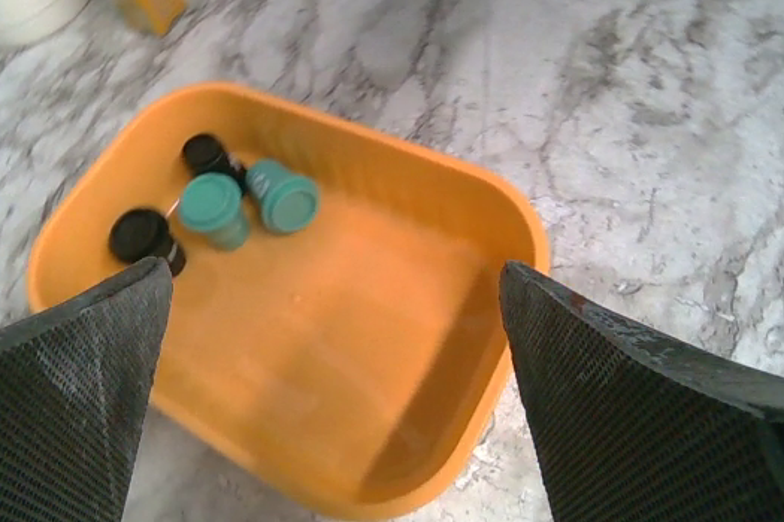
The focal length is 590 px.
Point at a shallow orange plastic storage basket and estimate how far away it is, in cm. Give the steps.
Position in the image: (459, 185)
Edge pixels: (199, 435), (386, 134)
Size in the image = √((386 − 199)² + (435 − 134)²) = 354 px
Actual size ≈ 16.4 cm
Depth = focal length × actual size / size in the image = 590 × 16.4 / 354 = 27.3 cm
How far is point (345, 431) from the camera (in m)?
0.287
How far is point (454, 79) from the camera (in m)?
0.392
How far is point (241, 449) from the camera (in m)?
0.230
